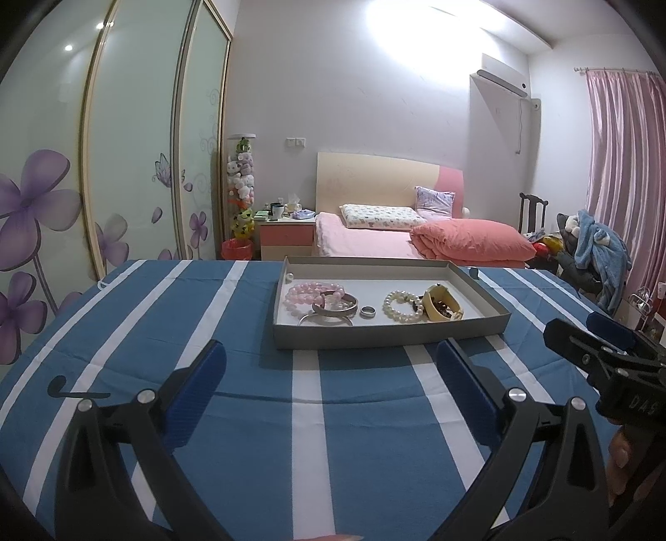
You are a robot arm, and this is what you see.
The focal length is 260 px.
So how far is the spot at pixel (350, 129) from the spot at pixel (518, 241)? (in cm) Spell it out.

one hundred sixty-nine centimetres

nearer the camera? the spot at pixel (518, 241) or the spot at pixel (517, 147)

the spot at pixel (518, 241)

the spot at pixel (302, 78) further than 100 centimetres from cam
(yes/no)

yes

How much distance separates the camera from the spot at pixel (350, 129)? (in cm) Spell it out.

two hundred seven centimetres

